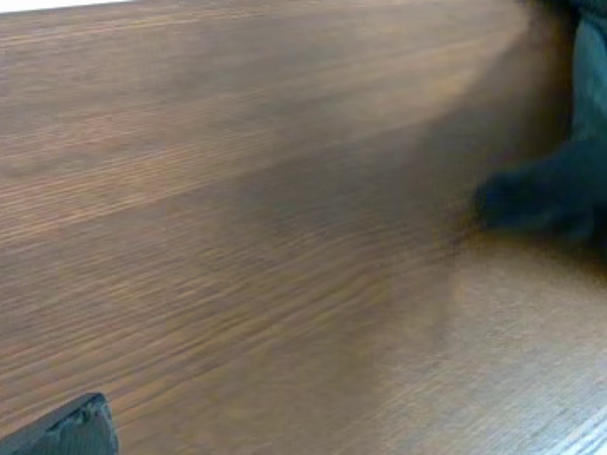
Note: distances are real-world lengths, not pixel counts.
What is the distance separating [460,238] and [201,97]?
19.5 centimetres

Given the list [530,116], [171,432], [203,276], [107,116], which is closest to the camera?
[171,432]

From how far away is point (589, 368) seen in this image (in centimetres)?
34.1

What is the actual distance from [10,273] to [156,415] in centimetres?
9.8

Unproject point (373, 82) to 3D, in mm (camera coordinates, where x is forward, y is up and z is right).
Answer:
(412, 111, 54)

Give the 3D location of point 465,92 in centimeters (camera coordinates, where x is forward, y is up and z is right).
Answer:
(43.5, 11.1, 13.4)

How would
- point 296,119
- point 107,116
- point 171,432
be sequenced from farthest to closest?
point 296,119 → point 107,116 → point 171,432

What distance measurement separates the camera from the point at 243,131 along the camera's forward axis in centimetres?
35.8

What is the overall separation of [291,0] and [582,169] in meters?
0.255

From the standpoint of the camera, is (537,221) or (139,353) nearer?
(139,353)

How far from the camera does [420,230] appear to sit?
35.9cm

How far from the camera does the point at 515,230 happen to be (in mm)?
381

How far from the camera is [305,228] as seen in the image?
13.23 inches

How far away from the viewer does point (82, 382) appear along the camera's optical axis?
0.877 ft

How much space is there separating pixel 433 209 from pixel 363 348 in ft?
0.380

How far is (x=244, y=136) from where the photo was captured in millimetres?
356

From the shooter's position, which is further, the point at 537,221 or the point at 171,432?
the point at 537,221

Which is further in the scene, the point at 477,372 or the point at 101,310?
the point at 477,372

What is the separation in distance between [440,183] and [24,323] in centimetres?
26.4

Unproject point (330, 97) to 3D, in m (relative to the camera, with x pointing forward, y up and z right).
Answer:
(0.392, 0.093, 0.020)

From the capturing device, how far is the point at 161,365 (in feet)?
0.916

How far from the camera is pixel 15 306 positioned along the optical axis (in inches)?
10.86

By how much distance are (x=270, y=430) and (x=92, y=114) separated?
8.12 inches
